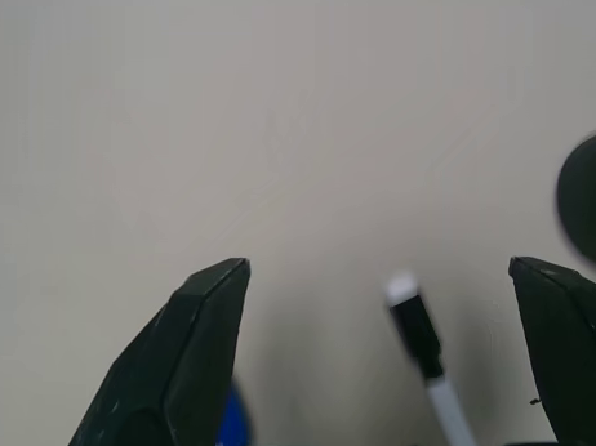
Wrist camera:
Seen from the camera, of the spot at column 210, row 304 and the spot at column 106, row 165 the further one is the spot at column 106, row 165.
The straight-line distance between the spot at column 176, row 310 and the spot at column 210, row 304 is 0.007 m.
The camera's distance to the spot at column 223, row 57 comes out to 0.186 m.
